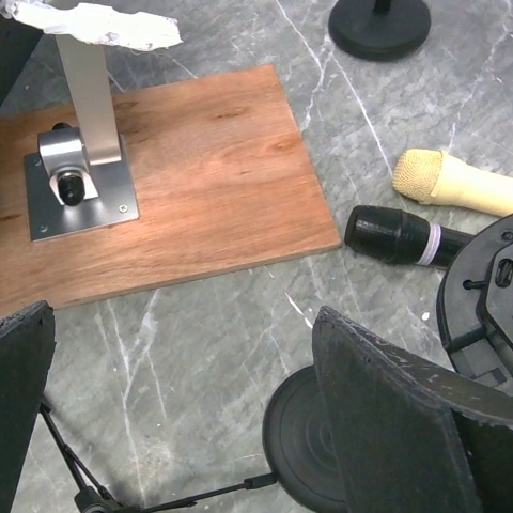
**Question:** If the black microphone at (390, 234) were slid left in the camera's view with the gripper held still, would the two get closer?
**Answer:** Yes.

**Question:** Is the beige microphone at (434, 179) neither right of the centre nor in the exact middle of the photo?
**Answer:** No.

